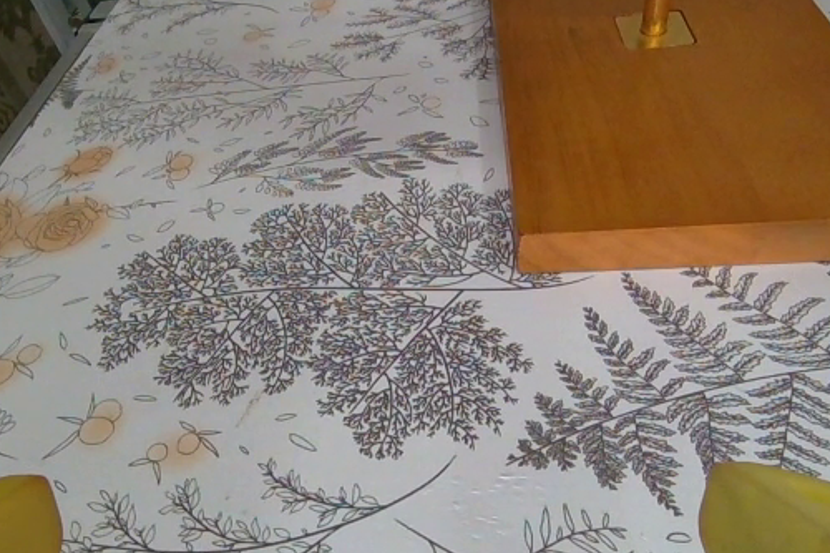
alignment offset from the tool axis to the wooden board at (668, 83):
10.4cm to the right, 3.0cm up
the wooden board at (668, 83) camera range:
22.7cm
